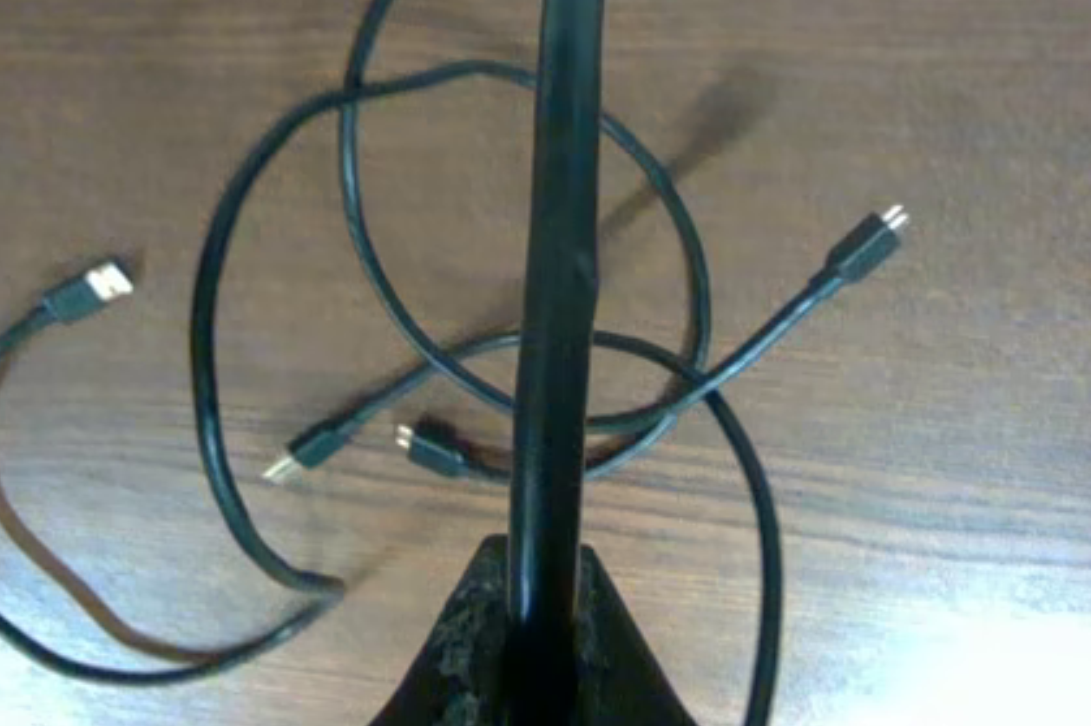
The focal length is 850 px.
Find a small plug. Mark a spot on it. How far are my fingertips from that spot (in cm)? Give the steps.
Where the fingertips would meet: at (543, 595), depth ≈ 9.5 cm
Small plug: at (102, 284), depth ≈ 33.3 cm
Forward = object depth − fingertip depth = 33.3 − 9.5 = 23.8 cm
Right of the fingertips ≈ -17.5 cm
Down from the fingertips ≈ -3.5 cm
Straight-line distance = √(forward² + right² + down²) = √(23.8² + (-17.5)² + (-3.5)²) = 29.7 cm
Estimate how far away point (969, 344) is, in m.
0.302
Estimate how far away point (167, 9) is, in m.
0.335
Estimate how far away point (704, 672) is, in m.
0.314
